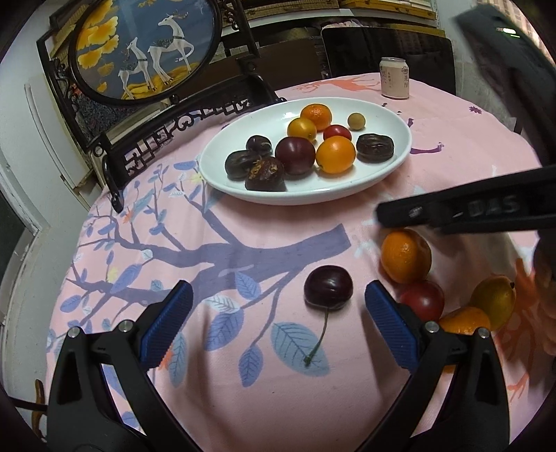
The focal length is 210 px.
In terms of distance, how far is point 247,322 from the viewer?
0.134 meters

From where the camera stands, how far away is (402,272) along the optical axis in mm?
110

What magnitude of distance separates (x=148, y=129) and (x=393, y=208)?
0.417 m

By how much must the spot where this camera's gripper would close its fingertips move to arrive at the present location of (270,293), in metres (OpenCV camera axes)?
(-0.005, 0.017, 0.016)

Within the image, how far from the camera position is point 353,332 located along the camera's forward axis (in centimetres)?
11.4

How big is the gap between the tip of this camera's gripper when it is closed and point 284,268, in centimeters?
2.7

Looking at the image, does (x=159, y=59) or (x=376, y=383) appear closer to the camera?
(x=376, y=383)

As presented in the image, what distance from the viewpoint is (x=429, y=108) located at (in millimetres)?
294

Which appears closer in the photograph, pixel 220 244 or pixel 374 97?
pixel 220 244

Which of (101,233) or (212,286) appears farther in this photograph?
(101,233)

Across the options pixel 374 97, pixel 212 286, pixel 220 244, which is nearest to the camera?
pixel 212 286

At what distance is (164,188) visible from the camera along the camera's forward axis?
0.944 feet

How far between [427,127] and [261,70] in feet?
3.183

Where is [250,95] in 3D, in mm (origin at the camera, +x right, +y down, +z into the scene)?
(-62, -278, 414)

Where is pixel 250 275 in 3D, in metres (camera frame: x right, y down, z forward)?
(-0.021, 0.042, 0.159)

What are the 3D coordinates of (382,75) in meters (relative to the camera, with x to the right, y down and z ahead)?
(0.219, -0.306, 0.335)

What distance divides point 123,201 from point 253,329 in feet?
1.132

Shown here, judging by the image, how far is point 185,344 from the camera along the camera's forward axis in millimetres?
129

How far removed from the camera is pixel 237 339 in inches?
4.99

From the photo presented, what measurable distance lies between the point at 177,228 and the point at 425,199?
22.9 centimetres

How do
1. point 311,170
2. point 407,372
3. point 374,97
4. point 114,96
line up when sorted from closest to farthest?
point 407,372 < point 311,170 < point 114,96 < point 374,97

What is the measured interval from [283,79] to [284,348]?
1175 mm

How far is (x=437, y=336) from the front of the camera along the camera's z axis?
0.182 feet

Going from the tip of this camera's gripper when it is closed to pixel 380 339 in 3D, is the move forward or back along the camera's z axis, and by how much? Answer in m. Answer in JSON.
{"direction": "back", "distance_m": 0.025}

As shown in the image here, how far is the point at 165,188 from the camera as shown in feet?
0.937

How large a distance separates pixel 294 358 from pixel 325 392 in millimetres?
30

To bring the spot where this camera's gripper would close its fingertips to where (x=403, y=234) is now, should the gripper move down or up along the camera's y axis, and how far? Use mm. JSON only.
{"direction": "up", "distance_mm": 26}
